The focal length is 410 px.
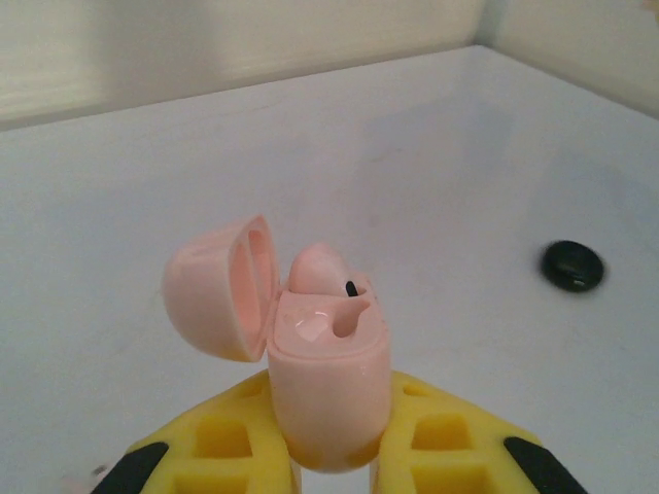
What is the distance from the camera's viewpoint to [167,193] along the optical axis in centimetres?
37.0

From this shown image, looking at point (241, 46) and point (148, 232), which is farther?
point (241, 46)

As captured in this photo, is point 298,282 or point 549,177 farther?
point 549,177

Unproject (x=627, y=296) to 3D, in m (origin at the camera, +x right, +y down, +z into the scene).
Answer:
(0.239, 0.041, 0.321)

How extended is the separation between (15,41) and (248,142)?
0.249m

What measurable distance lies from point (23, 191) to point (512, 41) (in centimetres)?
82.0

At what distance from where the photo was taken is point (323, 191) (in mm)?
390

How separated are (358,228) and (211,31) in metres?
0.346

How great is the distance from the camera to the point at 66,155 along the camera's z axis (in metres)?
0.401

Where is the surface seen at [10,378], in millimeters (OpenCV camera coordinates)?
(-187, 77, 235)

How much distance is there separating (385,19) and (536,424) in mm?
629

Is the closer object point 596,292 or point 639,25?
point 596,292

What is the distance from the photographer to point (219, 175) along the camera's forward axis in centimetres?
39.7

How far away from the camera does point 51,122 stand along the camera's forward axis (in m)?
0.444

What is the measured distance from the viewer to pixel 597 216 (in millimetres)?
398

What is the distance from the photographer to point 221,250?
0.069 m

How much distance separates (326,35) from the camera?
607mm
